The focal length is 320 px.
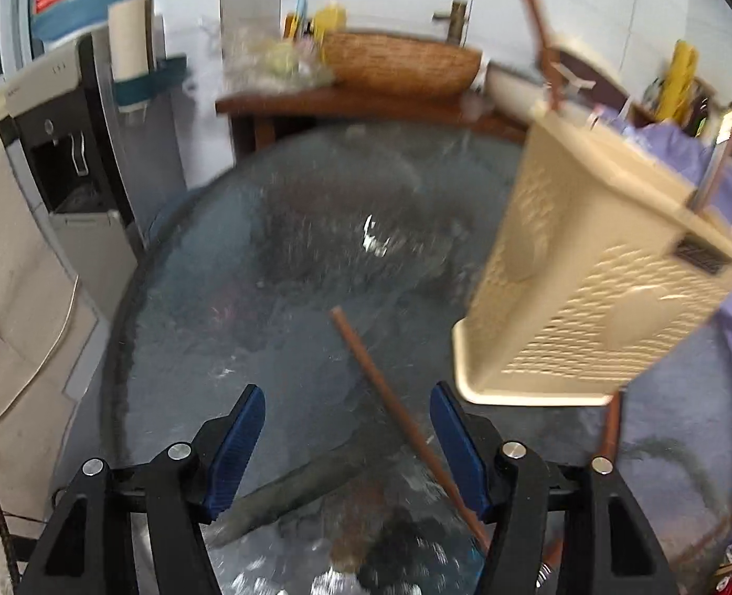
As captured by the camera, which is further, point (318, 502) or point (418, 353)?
point (418, 353)

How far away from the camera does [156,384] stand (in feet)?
0.56

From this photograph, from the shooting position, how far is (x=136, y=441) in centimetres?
14.5

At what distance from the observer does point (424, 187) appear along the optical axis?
1.154 ft

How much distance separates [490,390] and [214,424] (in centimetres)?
15.4

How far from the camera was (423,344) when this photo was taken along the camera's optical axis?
0.703 ft

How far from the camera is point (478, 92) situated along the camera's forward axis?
2.476ft

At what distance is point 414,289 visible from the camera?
0.25 meters

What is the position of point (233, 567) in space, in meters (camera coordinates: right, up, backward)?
(-0.066, -0.139, -0.111)

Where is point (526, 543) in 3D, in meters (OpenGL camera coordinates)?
(0.032, -0.047, -0.043)

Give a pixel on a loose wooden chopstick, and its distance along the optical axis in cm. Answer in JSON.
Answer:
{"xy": [392, 407], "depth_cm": 18.3}

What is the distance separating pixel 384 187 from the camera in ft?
1.12

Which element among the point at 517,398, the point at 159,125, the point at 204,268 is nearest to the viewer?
the point at 517,398

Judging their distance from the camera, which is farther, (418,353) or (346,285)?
(346,285)

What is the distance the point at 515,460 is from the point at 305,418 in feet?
0.43

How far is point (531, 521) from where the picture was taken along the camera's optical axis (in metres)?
0.05

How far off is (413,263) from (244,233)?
0.498 ft

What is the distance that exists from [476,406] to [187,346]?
0.19m
